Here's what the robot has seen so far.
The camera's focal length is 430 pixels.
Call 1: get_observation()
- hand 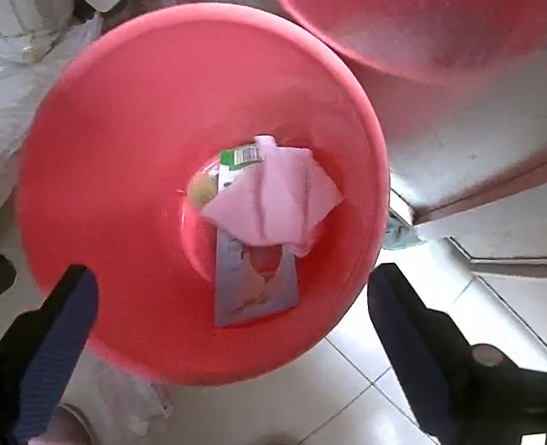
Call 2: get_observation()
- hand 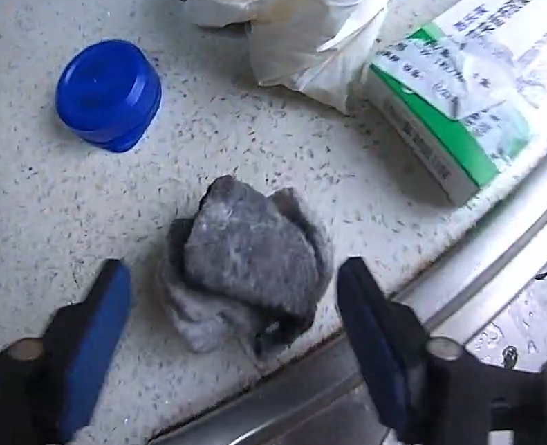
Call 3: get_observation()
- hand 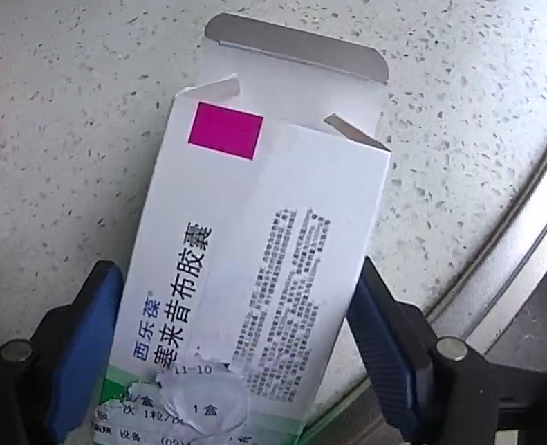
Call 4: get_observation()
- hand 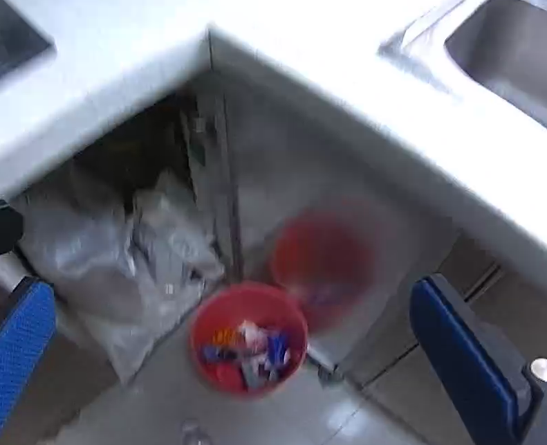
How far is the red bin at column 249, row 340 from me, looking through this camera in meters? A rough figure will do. ~0.91 meters
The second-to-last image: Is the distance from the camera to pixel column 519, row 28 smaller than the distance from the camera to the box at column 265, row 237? no
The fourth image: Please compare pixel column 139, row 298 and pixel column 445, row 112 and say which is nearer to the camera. pixel column 445, row 112
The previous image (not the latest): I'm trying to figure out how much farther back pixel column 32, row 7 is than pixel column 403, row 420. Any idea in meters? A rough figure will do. ~0.08 meters
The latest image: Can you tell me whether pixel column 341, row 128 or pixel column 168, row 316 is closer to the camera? pixel column 341, row 128
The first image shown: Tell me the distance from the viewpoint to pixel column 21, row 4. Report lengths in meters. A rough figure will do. ~0.27 meters
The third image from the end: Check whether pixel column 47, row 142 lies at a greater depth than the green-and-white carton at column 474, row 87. yes
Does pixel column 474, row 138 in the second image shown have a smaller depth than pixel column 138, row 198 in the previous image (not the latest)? yes
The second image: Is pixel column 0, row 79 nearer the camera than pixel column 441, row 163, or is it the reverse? pixel column 441, row 163
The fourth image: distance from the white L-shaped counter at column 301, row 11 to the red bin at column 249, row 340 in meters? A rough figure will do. ~0.70 meters
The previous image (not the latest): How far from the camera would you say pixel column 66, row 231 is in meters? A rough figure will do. ~0.14 meters
